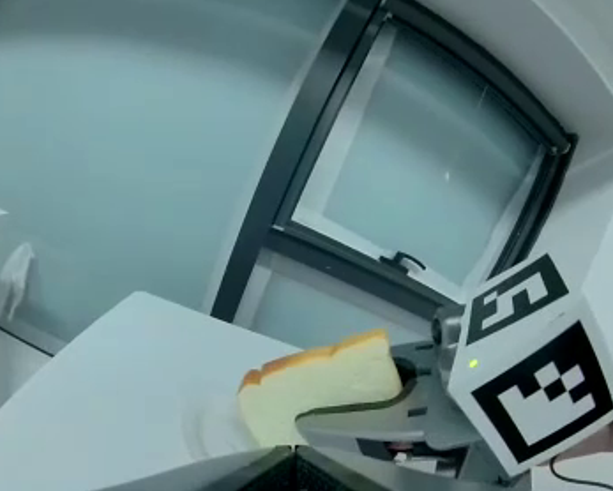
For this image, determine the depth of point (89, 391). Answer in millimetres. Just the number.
191
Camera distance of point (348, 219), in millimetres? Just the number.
875
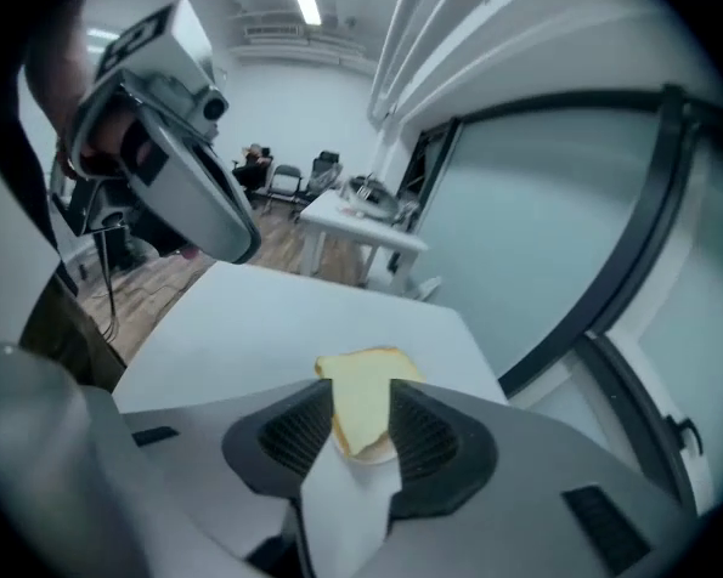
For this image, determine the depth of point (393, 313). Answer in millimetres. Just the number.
390
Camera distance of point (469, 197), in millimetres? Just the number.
1111
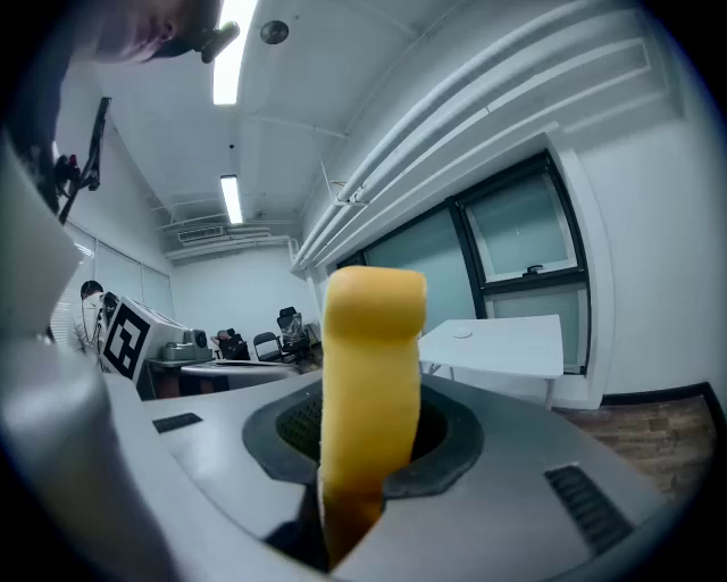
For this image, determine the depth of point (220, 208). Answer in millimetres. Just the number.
2484
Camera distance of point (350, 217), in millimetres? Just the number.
1912
